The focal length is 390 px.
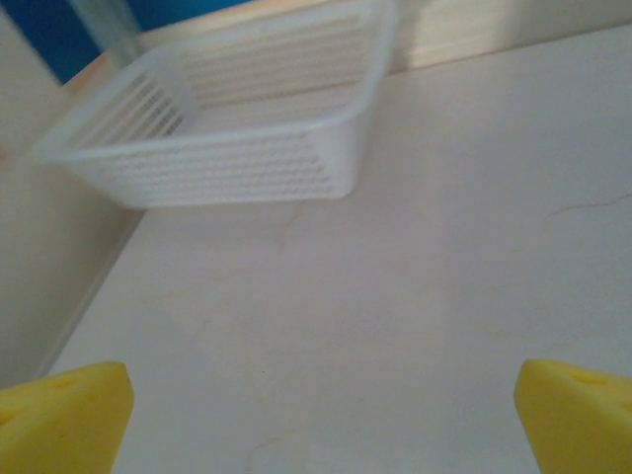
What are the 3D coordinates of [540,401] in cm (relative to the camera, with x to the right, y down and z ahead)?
(4.9, 3.6, 8.5)

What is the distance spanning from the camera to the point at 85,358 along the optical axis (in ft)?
1.010

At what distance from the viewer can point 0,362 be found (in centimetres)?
32.4

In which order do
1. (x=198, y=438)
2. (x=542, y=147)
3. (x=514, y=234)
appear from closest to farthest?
(x=198, y=438)
(x=514, y=234)
(x=542, y=147)

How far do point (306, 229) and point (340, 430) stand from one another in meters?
0.173

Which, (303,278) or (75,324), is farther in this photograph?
(75,324)

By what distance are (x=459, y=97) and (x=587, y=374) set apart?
16.02 inches

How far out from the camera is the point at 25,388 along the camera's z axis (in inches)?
3.03

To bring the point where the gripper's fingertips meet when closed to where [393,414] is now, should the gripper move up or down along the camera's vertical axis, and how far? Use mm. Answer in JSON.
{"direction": "down", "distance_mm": 65}

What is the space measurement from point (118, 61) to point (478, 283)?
524mm

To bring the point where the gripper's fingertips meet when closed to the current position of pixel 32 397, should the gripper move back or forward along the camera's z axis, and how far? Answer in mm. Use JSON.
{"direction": "back", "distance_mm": 20}

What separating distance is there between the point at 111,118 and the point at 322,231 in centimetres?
30.3

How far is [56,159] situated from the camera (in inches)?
14.04

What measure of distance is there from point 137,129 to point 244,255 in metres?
0.260

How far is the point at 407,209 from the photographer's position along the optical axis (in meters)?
0.329

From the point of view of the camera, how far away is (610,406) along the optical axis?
0.068 metres

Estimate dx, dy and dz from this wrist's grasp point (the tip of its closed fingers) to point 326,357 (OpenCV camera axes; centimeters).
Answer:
(0.5, 4.4, 16.0)

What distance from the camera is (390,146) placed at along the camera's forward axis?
1.310ft

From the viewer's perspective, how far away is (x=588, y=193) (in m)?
0.289

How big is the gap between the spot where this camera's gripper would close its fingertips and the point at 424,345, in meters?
0.165

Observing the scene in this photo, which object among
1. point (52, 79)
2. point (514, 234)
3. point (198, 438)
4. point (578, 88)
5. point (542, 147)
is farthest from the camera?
point (52, 79)

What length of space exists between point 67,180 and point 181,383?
279 millimetres

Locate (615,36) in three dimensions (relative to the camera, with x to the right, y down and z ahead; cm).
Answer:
(33.5, -22.4, 43.1)

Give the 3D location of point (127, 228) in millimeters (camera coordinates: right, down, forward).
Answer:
(-228, -9, 466)

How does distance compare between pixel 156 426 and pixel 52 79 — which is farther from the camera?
pixel 52 79

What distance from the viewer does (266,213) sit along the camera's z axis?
1.235ft

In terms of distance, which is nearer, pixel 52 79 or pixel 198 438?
pixel 198 438
